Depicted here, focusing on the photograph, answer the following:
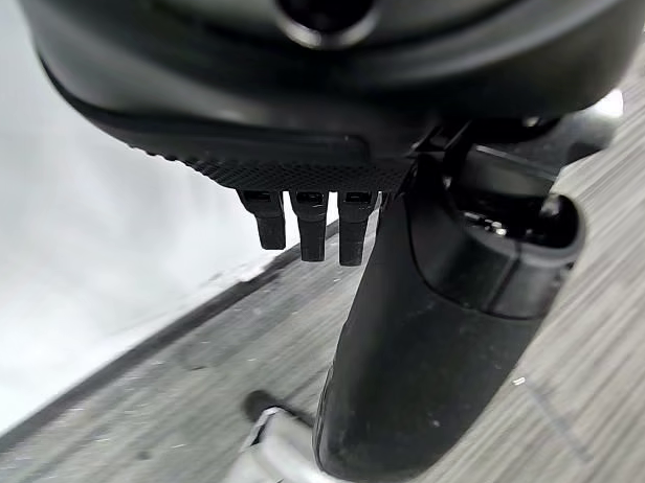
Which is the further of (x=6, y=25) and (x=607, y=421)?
(x=607, y=421)

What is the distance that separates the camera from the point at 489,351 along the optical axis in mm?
64

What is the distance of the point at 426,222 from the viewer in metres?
0.063

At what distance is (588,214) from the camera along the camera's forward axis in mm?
764

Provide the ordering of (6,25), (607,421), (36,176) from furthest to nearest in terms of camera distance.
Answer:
(607,421) → (36,176) → (6,25)

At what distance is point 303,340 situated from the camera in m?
0.589

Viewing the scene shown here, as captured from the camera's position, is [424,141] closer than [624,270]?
Yes

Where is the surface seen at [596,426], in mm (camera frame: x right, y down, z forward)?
(560, 378, 602)

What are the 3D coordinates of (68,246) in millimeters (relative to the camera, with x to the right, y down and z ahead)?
(-161, 3, 213)

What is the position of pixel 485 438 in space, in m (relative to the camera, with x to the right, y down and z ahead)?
(0.306, 0.371, 0.569)

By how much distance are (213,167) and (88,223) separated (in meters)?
0.176

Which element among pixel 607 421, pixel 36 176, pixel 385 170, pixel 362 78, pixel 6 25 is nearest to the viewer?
pixel 362 78

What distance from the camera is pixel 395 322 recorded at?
7.0cm

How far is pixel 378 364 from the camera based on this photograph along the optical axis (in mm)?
75

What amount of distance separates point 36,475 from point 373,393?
67.6cm

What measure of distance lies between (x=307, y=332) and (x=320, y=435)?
0.509 m

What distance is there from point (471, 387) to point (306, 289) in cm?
55.3

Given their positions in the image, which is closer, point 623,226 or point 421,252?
point 421,252

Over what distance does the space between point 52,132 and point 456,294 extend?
17.9cm

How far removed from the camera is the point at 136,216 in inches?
9.01

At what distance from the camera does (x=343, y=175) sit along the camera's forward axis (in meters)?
0.077

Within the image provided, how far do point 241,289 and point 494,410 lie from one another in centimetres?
53.9

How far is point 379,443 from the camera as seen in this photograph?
0.081m
